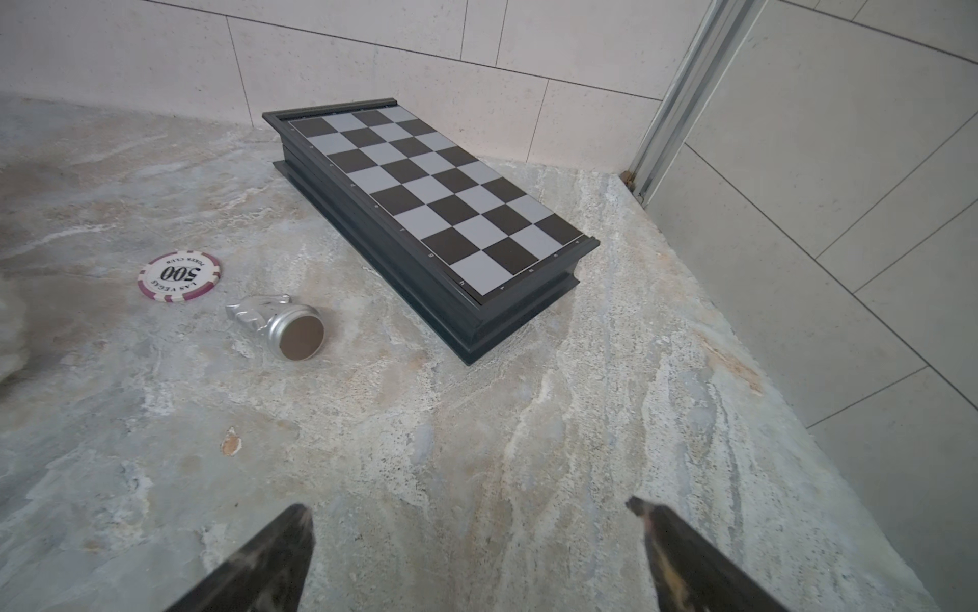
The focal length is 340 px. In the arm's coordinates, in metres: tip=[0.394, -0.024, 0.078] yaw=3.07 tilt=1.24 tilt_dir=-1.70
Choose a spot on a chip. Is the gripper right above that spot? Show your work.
Chip: at (179, 276)
Spot straight below the gripper: (441, 579)
Offset right in the image ≈ -0.169 m
Offset up in the image ≈ 0.140 m
Image right, in the arm's axes = (cos(yaw), sin(yaw)) = (cos(3.07), sin(3.07)) = (-0.997, 0.072)
Image up, in the arm's axes = (-sin(yaw), cos(yaw)) = (-0.072, -0.997)
Move = offset right × image right + offset up × image up = -0.169 × (-0.997, 0.072) + 0.140 × (-0.072, -0.997) = (0.158, -0.152) m
Target = tip + move = (0.394, -0.024) + (0.158, -0.152) = (0.552, -0.176) m
Distance to move = √(0.158² + (-0.152)²) = 0.219 m
Lined up (within 0.02 m)? 0.219 ≥ 0.02, so no
